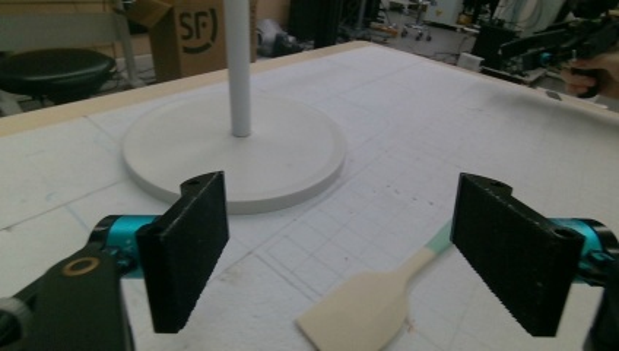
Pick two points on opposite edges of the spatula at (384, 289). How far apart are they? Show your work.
Real size ~ 3.5 cm
Opposite edges: (373, 272), (406, 322)
Size in the image = sqrt((406 - 373)**2 + (322 - 272)**2) = 60 px
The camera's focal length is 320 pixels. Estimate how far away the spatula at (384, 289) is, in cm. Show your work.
Depth = focal length * real size / size in the image = 320 * 3.5 / 60 = 18.7 cm
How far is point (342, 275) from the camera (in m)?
0.204
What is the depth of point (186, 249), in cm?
7.6
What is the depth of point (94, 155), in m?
0.279
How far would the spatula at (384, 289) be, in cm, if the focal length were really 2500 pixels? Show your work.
Depth = focal length * real size / size in the image = 2500 * 3.5 / 60 = 145.8 cm
